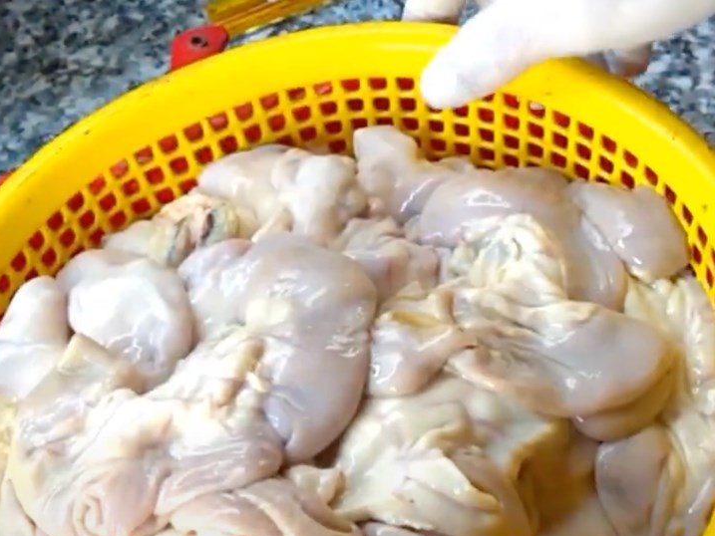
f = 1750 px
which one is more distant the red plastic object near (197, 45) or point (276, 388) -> the red plastic object near (197, 45)
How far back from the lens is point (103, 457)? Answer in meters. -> about 0.797 m
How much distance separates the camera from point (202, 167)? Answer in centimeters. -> about 94.0 cm
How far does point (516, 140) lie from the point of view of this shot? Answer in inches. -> about 35.8 in
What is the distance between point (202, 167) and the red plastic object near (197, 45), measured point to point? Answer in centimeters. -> about 7.0 cm
